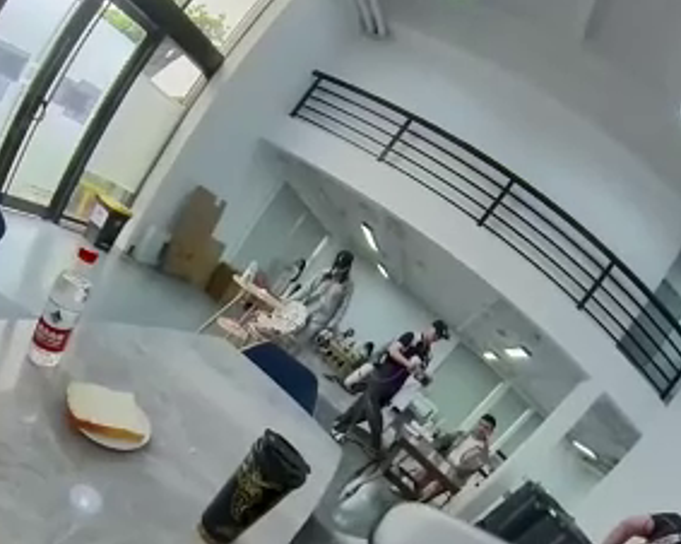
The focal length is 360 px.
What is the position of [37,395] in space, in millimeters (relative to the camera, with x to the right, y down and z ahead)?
(-481, 168, 428)

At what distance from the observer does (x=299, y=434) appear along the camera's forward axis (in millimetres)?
975

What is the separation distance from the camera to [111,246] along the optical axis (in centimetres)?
379.0

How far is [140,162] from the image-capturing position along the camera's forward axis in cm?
388.8

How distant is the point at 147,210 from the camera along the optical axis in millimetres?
4006

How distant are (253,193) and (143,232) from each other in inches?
71.18

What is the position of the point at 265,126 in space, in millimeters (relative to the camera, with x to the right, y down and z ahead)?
(-899, -1953, 4924)

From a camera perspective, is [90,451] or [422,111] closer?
[90,451]

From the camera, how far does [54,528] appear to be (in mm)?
257

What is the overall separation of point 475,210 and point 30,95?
178.58 inches

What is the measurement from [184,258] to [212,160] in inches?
52.42

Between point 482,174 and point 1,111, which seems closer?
point 1,111

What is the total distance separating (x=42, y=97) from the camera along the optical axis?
262.2 centimetres

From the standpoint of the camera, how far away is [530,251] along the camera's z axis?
164.13 inches

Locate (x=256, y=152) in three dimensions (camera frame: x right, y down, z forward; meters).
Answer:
(-1.068, -1.647, 5.045)

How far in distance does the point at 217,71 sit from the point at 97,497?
469.5 centimetres

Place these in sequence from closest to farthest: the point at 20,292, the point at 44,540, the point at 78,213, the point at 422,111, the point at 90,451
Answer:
the point at 44,540, the point at 90,451, the point at 20,292, the point at 78,213, the point at 422,111

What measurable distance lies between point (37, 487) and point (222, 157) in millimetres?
4756

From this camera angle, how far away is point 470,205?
14.520 feet

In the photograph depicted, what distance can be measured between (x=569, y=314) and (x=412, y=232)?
2006mm

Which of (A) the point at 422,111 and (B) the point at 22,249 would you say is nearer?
(B) the point at 22,249

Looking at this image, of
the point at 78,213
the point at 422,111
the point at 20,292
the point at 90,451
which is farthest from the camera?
the point at 422,111

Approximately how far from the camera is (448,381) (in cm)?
527.2
